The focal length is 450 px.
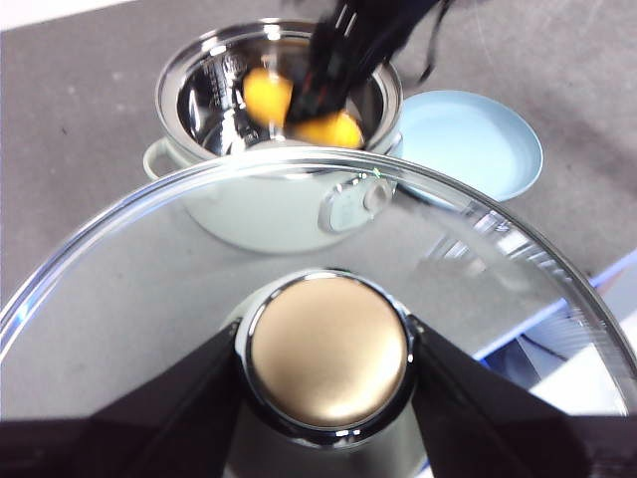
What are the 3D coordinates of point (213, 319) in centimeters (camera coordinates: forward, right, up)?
(44.9, -11.2, -7.9)

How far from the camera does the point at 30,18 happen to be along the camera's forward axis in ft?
2.384

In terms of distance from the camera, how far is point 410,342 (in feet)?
0.365

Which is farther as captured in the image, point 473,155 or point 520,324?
point 473,155

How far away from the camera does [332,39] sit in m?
0.404

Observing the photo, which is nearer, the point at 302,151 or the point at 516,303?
the point at 302,151

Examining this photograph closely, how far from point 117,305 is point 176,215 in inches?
4.62

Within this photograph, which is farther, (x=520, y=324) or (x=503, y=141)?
(x=503, y=141)

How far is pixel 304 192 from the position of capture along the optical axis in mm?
395

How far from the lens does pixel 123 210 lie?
0.551 feet

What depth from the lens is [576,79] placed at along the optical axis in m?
0.687

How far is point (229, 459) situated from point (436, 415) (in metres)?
0.051

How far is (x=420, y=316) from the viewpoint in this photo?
0.456 m

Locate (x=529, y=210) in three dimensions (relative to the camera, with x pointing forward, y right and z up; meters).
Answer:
(0.537, 0.240, 0.034)

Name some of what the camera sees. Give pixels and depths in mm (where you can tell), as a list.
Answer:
- steamer [260,213]: 417 mm
- corn [328,130]: 468 mm
- plate [468,139]: 594 mm
- glass lid [150,259]

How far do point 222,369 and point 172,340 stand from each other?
1.195ft

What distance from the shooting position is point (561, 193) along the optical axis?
55.4 cm

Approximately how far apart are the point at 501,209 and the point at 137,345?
0.377 meters
